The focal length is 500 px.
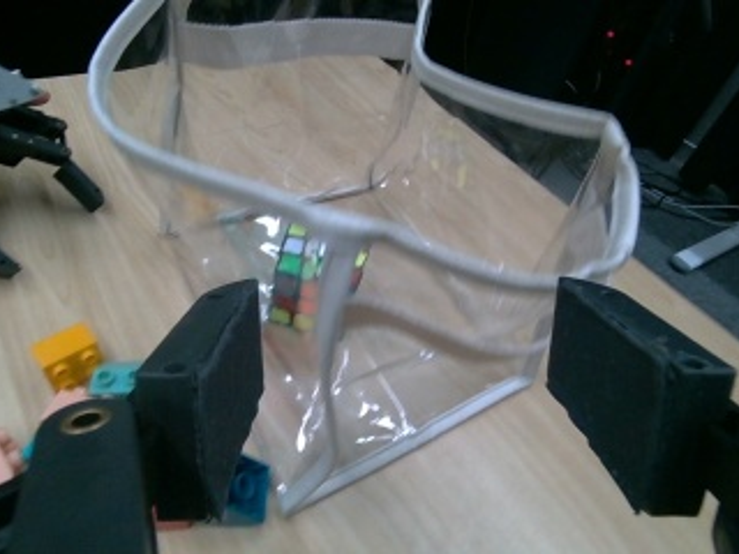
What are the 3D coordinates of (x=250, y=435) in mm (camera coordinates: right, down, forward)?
(-73, 97, 307)

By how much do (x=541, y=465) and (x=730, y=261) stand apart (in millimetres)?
1761

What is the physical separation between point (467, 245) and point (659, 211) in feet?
5.552

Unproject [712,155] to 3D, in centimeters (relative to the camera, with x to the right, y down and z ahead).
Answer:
(129.1, -45.7, 189.4)

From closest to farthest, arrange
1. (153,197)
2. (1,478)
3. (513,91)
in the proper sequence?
(1,478), (153,197), (513,91)

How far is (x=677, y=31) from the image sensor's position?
4.773 ft

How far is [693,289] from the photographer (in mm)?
1554

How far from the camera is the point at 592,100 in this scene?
1.922m

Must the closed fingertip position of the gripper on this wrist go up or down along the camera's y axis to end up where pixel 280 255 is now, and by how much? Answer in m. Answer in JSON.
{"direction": "up", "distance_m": 0.027}

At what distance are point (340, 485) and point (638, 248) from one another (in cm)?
165.1

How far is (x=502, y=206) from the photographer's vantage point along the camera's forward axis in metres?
0.519

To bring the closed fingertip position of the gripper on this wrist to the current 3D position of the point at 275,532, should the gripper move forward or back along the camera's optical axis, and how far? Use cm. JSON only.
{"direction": "forward", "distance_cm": 16.0}

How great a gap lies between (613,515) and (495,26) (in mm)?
1632

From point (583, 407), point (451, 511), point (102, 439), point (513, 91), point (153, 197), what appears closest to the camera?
point (102, 439)

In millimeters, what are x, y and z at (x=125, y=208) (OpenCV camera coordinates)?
(-205, -57, 419)

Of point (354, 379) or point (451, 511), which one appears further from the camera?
point (354, 379)

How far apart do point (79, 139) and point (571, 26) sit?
1492 mm

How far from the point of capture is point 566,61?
5.130ft

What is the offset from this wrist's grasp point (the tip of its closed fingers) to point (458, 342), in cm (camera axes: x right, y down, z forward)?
(6.0, 4.1, 27.1)

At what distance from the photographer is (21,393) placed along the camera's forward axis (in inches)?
11.69

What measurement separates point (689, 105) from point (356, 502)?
2263 millimetres

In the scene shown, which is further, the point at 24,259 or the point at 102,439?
the point at 24,259

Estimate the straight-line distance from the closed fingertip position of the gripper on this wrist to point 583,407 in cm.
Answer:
4.1

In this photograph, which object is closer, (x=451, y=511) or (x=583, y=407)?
(x=583, y=407)

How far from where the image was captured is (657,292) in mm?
478

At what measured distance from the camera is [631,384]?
7.4 centimetres

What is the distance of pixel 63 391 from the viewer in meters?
0.271
